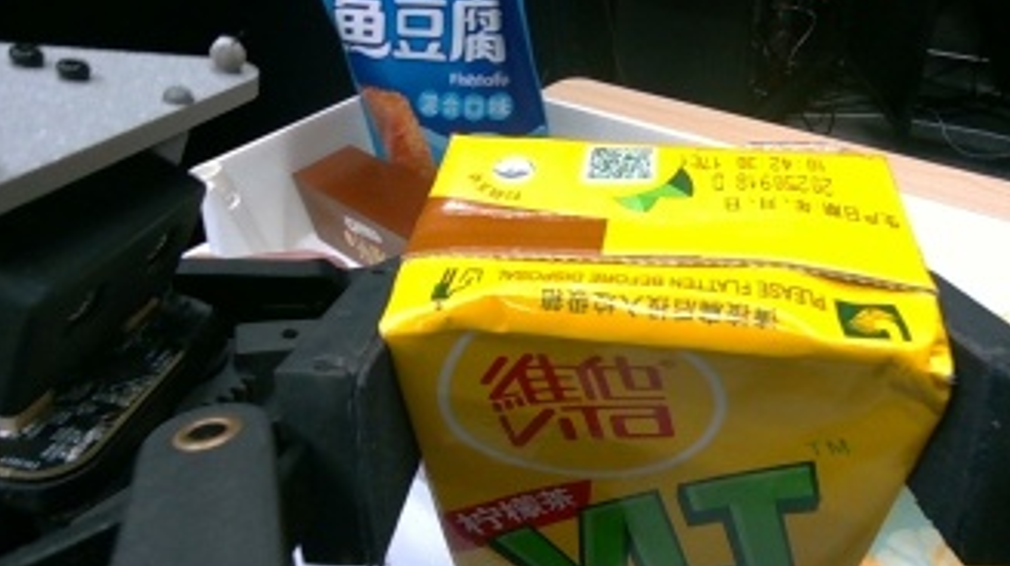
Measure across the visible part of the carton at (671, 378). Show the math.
Physical size ~ 5.7 cm
Endpoints: (398, 378), (953, 378)
Size in the image = 953 - 398 = 555 px
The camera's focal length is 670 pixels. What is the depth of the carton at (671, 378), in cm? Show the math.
Depth = focal length * physical size / size in the image = 670 * 5.7 / 555 = 6.9 cm
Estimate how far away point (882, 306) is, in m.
0.067
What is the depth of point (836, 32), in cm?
199.4
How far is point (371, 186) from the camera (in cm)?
42.4
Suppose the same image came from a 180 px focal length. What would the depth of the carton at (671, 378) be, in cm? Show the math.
Depth = focal length * physical size / size in the image = 180 * 5.7 / 555 = 1.8 cm
